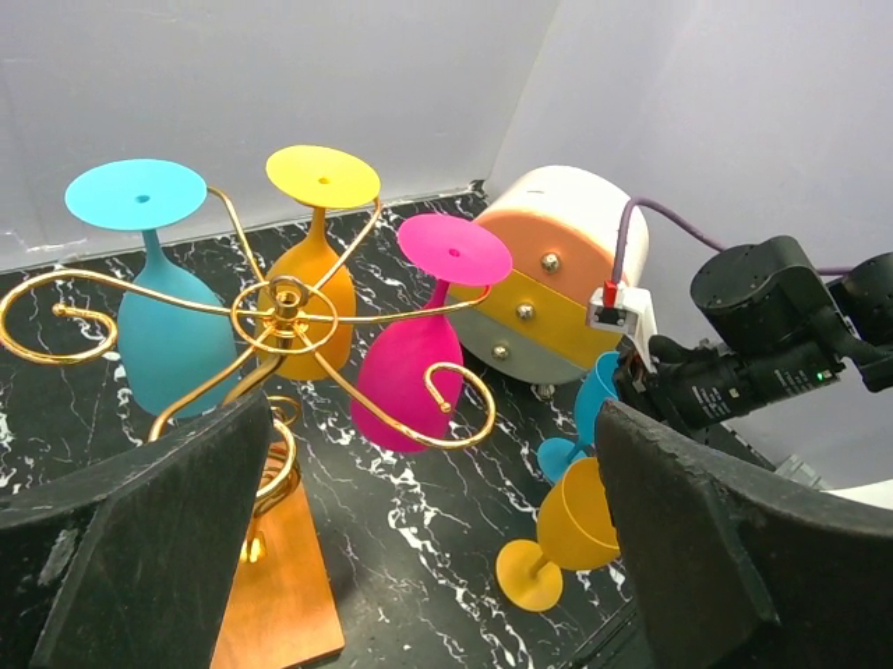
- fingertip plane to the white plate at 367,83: Not in the image.
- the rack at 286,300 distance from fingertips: 17.0cm.
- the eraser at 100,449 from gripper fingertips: Not in view.
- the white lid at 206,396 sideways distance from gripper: Can't see any white lid.
